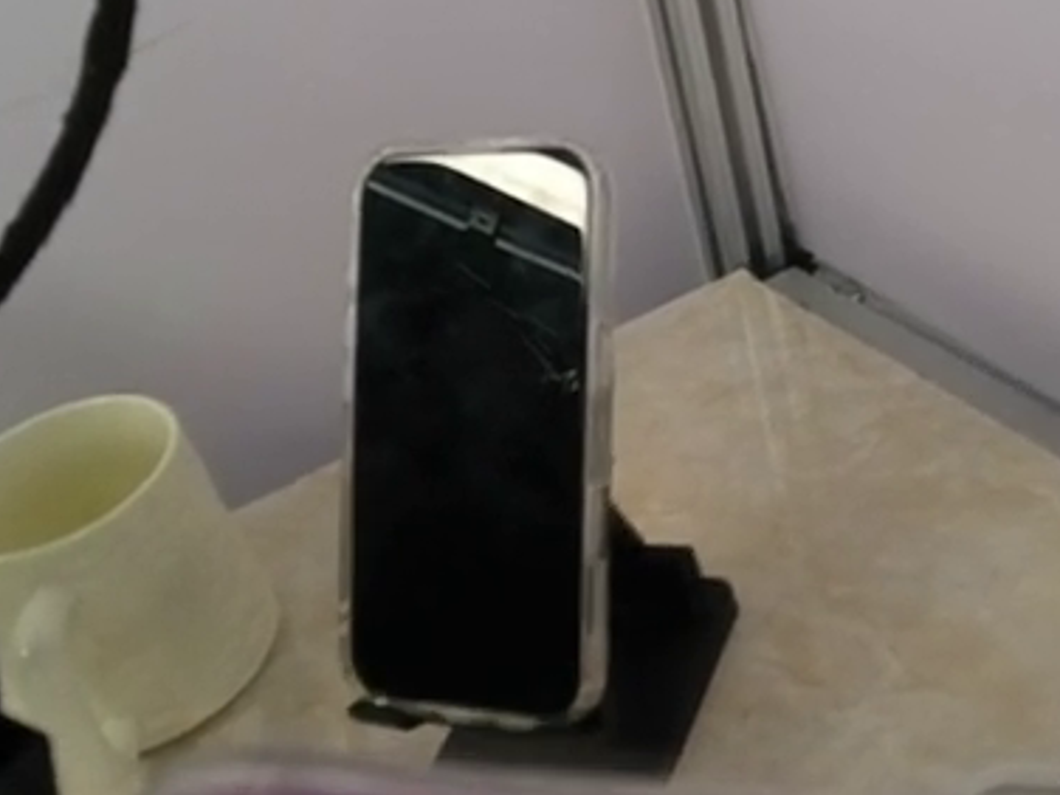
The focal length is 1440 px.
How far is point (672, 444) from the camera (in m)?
0.541
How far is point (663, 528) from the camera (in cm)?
49.6
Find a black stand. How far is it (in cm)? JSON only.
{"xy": [675, 613], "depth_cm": 43.9}
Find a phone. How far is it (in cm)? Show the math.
Pixel: (480, 272)
Edge pixels: (471, 722), (486, 147)
Apparent size = sqrt((486 - 471)^2 + (722 - 147)^2) = 575 px
Actual size: about 14.8 cm
Distance from the camera = focal length * actual size / apparent size = 1440 * 14.8 / 575 = 37.1 cm
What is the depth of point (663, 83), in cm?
65.7
